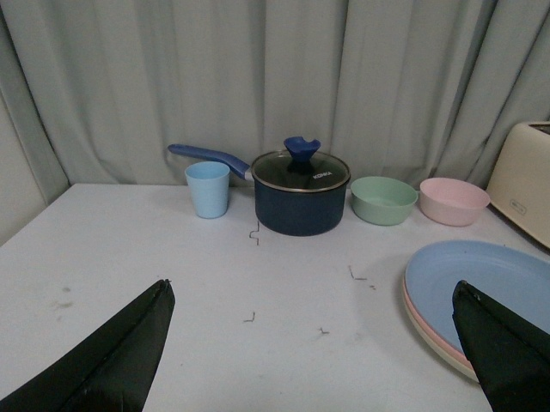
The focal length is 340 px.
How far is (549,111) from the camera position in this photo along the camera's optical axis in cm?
60.5

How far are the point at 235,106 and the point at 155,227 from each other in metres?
0.256

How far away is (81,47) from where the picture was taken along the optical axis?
55.7 cm

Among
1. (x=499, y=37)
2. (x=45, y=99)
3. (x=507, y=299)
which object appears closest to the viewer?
(x=507, y=299)

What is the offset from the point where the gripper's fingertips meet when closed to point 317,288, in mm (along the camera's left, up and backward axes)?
(-50, -85, -368)

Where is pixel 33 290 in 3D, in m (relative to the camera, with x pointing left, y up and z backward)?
(0.328, -0.108, -0.462)

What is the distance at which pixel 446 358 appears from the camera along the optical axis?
0.355m

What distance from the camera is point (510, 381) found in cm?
7.9

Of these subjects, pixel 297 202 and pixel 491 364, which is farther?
pixel 297 202

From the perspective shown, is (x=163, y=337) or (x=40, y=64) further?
(x=40, y=64)

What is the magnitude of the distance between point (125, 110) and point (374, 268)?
499mm

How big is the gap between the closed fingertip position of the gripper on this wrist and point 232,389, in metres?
0.295

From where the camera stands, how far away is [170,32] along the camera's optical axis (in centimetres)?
54.5

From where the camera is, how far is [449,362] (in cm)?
35.5

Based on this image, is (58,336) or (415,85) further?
(415,85)

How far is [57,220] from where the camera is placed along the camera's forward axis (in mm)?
607

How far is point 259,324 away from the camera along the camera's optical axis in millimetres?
416

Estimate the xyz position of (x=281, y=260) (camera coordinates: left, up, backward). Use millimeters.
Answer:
(-10, -75, -523)

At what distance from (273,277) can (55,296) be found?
0.294 meters

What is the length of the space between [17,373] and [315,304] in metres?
0.339

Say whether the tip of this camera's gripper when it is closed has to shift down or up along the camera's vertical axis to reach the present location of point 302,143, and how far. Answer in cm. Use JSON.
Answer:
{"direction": "up", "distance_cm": 13.3}

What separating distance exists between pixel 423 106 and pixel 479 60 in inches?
4.27

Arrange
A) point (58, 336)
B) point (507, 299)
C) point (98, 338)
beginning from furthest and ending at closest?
1. point (507, 299)
2. point (58, 336)
3. point (98, 338)

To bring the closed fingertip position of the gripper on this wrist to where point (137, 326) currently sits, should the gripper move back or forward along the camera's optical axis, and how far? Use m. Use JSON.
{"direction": "back", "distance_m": 0.023}

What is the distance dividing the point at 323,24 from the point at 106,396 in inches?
22.71

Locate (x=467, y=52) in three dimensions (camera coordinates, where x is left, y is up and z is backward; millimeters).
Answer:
(-312, 257, -552)

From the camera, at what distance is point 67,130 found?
0.638 m
